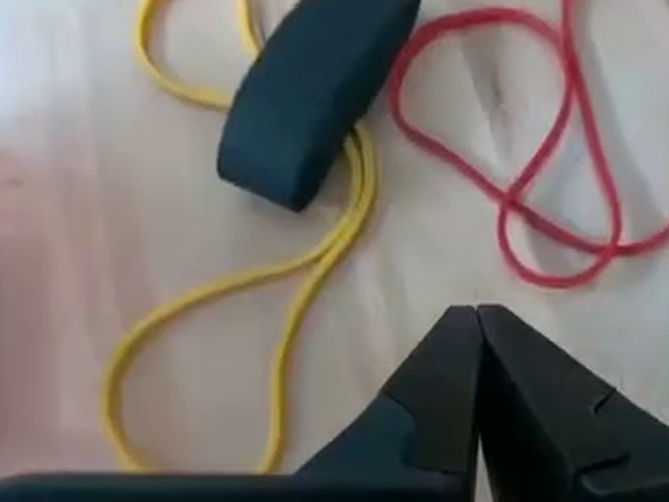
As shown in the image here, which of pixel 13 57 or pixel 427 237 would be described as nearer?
pixel 427 237

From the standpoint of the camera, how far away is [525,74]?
14.0 cm

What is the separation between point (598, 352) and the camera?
4.89 inches

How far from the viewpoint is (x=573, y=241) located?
0.128m

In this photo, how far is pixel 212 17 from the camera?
16.8 centimetres

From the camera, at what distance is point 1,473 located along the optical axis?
0.523ft

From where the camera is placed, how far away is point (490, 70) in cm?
14.2

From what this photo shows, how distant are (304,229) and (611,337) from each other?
0.067 m

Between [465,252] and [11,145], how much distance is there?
11.8 cm

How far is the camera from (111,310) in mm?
159

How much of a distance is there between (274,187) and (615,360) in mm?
74

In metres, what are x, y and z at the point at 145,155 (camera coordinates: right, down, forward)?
(-0.044, -0.023, 0.165)

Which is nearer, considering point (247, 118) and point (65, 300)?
point (247, 118)

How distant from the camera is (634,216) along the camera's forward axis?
12.7 cm

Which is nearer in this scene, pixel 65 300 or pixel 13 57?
pixel 65 300

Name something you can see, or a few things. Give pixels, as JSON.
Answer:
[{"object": "red rubber band", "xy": [584, 113]}]

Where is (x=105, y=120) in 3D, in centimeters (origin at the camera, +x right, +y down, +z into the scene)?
(-5.5, -3.2, 17.1)
